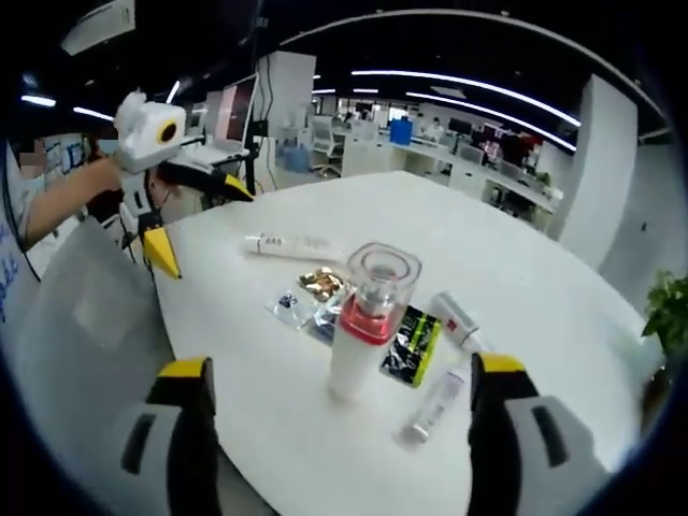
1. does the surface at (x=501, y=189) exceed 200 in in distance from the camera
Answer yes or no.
No.
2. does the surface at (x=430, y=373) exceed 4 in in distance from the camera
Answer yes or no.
Yes.
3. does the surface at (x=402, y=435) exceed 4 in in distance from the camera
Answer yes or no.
Yes.
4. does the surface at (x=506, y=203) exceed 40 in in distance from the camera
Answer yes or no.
Yes.
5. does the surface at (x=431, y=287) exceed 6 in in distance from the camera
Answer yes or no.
Yes.
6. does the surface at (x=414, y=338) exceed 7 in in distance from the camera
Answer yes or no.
Yes.
